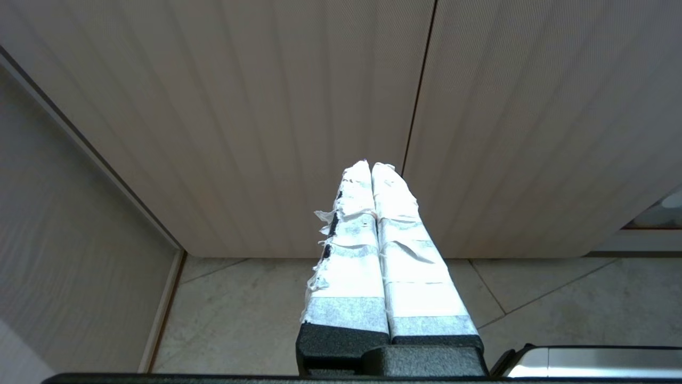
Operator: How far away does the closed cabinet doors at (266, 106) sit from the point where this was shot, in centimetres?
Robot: 39.5 cm
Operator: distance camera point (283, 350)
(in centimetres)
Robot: 68.5 cm
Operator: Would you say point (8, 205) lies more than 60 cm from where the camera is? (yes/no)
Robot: no
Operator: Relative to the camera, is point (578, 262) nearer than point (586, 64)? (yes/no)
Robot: no
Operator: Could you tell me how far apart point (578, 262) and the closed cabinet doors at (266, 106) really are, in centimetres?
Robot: 75.7 cm
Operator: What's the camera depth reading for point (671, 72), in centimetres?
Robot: 34.3 cm
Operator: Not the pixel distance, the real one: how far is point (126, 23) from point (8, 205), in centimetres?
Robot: 27.2 cm
